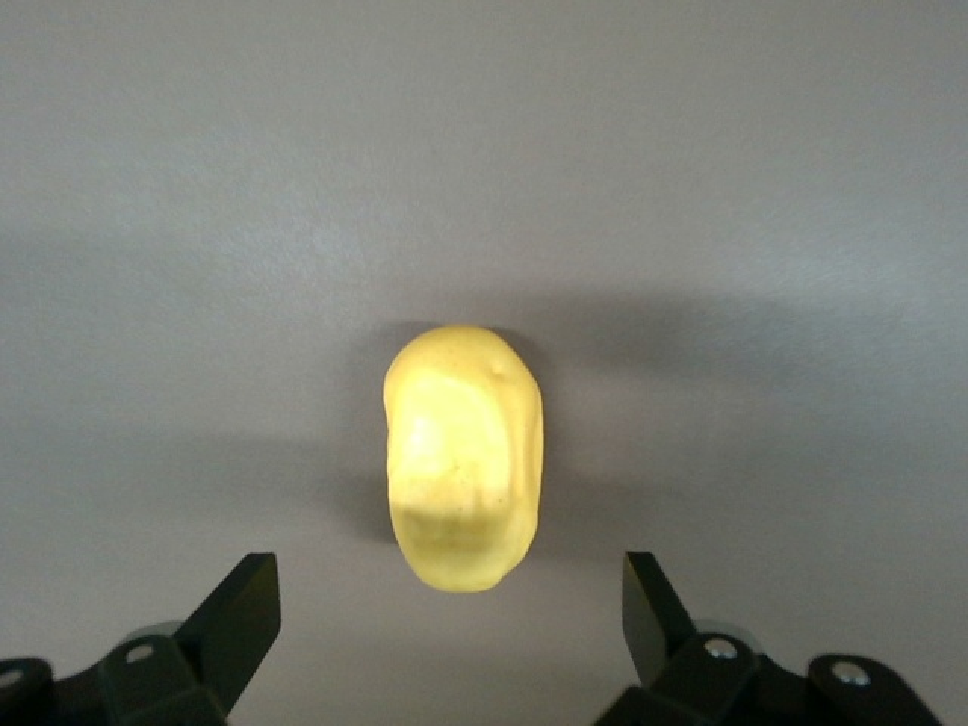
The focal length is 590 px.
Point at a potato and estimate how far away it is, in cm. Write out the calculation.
Location: (462, 460)
Endpoints: (459, 325), (471, 591)
Size in pixels = √((471 - 459)² + (591 - 325)²) = 266 px
Physical size ≈ 8.8 cm
Distance from the camera = focal length · physical size / size in pixels = 590 · 8.8 / 266 = 19.5 cm
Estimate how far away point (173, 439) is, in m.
0.237
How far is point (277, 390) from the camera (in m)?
0.234
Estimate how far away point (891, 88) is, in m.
0.217
